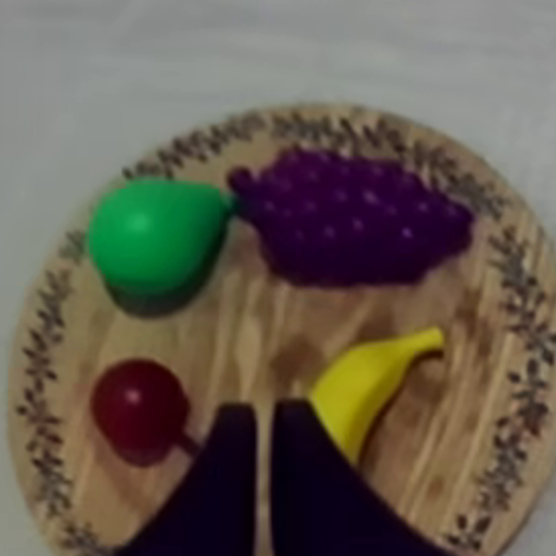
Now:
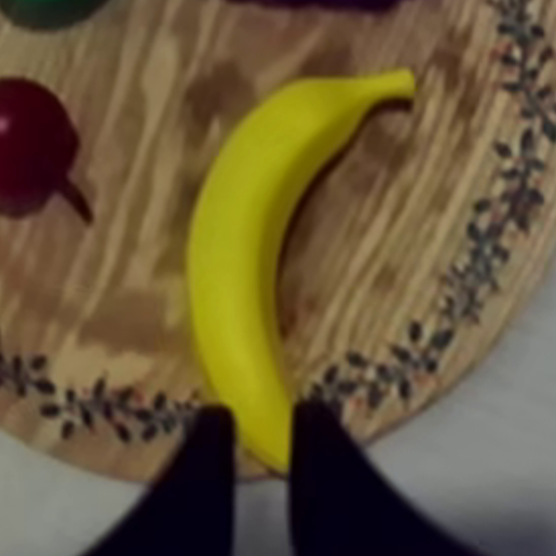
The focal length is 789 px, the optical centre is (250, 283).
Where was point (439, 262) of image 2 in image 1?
[475, 469]
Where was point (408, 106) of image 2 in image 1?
[440, 354]
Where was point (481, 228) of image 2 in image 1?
[504, 438]
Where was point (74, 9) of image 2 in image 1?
[173, 299]
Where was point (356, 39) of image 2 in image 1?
[396, 307]
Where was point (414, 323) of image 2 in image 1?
[461, 516]
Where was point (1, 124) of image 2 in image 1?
[133, 396]
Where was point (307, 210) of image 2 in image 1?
[372, 443]
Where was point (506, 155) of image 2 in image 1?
[517, 380]
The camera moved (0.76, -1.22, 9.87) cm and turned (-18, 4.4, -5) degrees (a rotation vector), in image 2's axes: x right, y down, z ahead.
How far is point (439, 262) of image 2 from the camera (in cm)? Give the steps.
Match in image 1: (475, 469)
Lens distortion: too large to triangulate
Depth: about 29.3 cm
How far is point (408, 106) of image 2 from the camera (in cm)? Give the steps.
Match in image 1: (440, 354)
Lens distortion: too large to triangulate
Depth: about 31.2 cm
